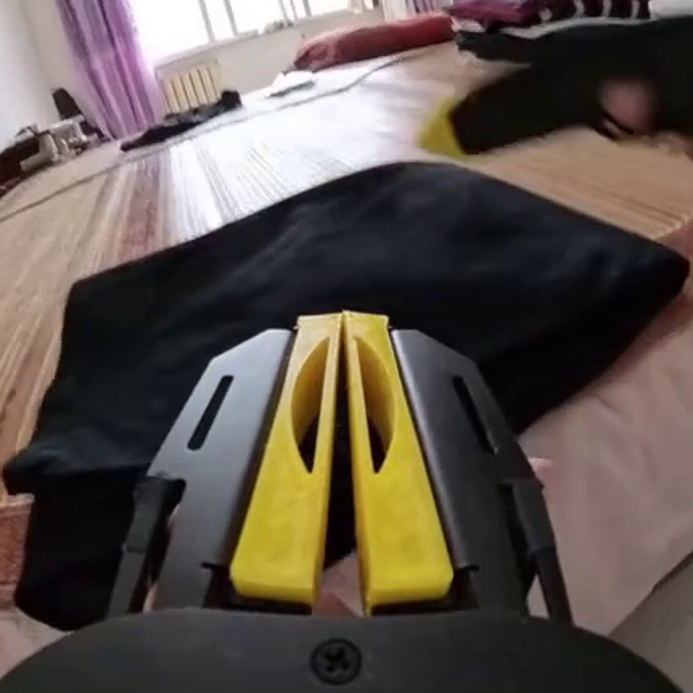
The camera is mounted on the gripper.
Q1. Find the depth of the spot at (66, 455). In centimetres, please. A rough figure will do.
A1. Somewhere near 26 centimetres.

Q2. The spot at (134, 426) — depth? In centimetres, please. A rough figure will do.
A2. 29 centimetres, roughly.

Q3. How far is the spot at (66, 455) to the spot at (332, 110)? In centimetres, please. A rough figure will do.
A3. Roughly 115 centimetres in a straight line.

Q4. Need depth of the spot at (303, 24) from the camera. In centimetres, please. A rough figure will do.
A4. Estimated at 452 centimetres.

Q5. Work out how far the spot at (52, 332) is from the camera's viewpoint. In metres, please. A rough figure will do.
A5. Around 0.50 metres.

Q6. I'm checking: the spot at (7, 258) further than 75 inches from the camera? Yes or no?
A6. No.

